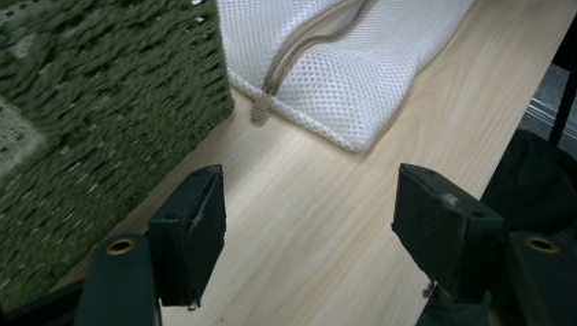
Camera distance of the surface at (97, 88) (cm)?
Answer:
Around 10.8 cm.
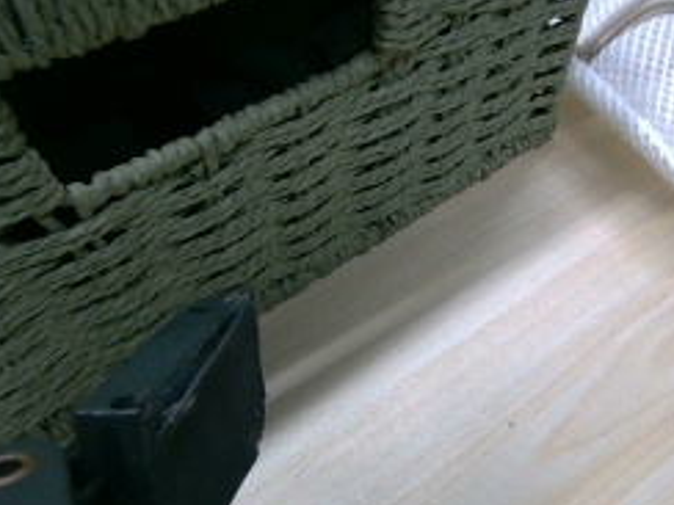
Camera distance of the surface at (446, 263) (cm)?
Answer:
Around 20.3 cm.
